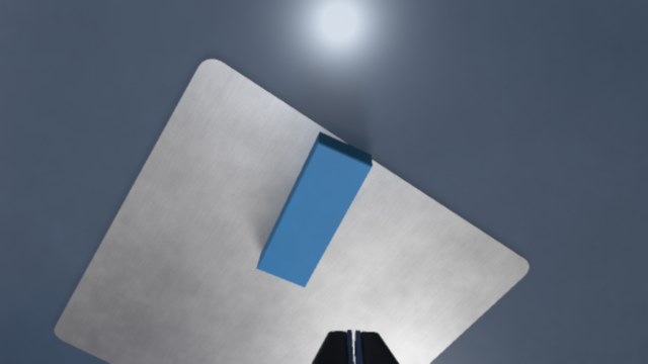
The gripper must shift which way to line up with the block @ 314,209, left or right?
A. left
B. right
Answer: A
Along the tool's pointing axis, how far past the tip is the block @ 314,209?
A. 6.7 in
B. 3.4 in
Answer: A
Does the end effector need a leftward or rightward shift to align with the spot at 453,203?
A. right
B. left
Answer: A
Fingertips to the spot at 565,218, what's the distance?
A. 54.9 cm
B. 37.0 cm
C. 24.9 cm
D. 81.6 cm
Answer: C
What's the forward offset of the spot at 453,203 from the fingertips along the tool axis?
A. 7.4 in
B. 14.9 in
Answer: A
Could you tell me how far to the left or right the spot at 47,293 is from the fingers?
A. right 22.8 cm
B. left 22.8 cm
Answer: B
